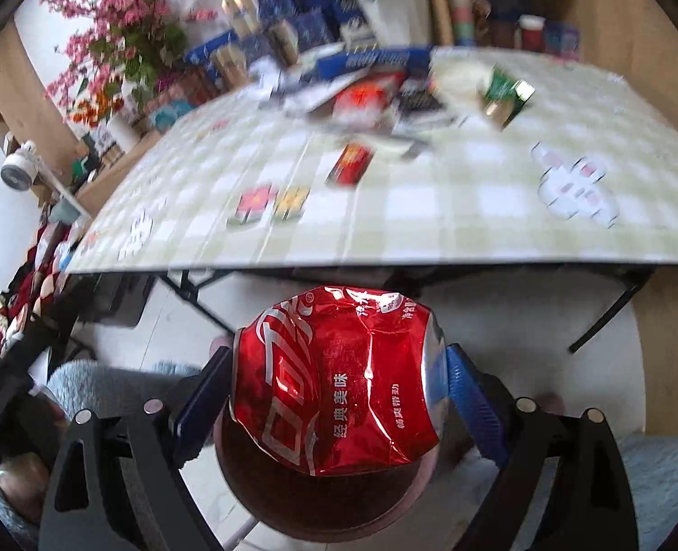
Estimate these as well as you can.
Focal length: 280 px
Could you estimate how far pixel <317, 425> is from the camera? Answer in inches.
4.0 in
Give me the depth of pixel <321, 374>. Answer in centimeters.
11.1 cm
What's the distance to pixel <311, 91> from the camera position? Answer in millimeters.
294 mm
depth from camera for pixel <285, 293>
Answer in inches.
32.1 in
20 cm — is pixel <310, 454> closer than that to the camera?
yes
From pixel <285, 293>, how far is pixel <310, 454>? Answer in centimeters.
73.3 cm
